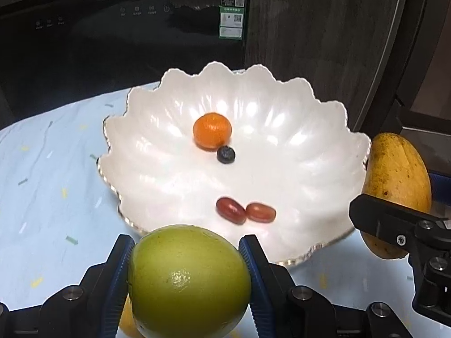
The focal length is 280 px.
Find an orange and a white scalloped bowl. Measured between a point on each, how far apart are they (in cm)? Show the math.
Orange: pixel (213, 128), depth ≈ 31.5 cm
White scalloped bowl: pixel (300, 162), depth ≈ 31.5 cm
Offset in the image plane ≈ 11.5 cm
Depth offset = 31.5 − 31.5 = 0.0 cm
Straight-line distance = √(offset in the image plane² + depth offset²) = √(11.5² + 0.0²) = 11.5 cm
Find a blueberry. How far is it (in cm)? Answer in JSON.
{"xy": [225, 154], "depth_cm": 31.2}
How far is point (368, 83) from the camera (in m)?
0.509
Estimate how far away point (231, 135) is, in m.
0.349
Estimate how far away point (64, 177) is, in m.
0.317
